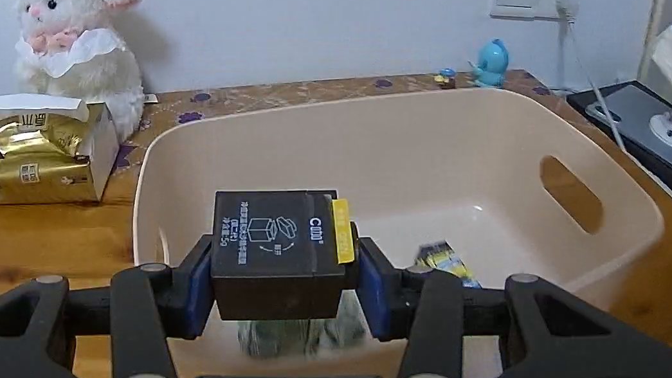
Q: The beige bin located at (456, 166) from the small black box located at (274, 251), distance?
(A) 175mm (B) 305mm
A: B
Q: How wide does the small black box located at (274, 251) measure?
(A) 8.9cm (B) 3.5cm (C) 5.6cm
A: B
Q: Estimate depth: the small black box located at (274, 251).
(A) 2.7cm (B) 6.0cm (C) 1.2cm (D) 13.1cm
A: D
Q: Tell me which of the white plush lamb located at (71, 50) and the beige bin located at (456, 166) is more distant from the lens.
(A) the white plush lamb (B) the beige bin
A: A
